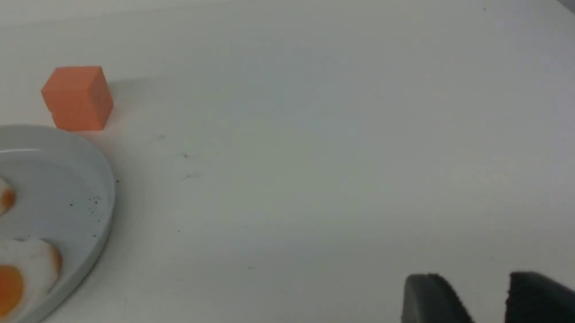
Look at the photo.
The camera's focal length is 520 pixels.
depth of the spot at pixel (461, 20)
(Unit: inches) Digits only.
19.3
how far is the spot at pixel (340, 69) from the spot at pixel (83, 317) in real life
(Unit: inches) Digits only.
11.0
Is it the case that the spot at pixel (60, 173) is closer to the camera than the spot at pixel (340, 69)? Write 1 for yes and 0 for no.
1
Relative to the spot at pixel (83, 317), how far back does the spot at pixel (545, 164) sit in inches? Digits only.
2.9
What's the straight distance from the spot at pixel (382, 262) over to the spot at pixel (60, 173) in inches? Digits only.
8.8
